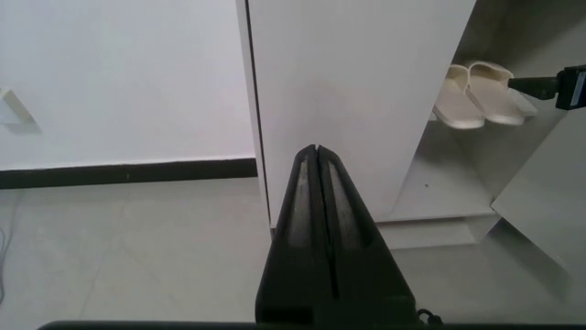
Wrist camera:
- Depth of the surface at x=492, y=184 from the viewer?
- I'd estimate 65.8 centimeters.
- Depth of the surface at x=149, y=16 from the viewer?
- I'd estimate 56.3 centimeters.
- Depth of the surface at x=281, y=20 from the viewer?
- I'd estimate 31.4 centimeters.
- Depth of the surface at x=135, y=80 from the viewer?
- I'd estimate 64.9 centimeters.
- Depth of the surface at x=347, y=102 from the viewer?
- I'd estimate 39.7 centimeters.
- Depth of the surface at x=23, y=170 from the viewer?
- I'd estimate 80.2 centimeters.
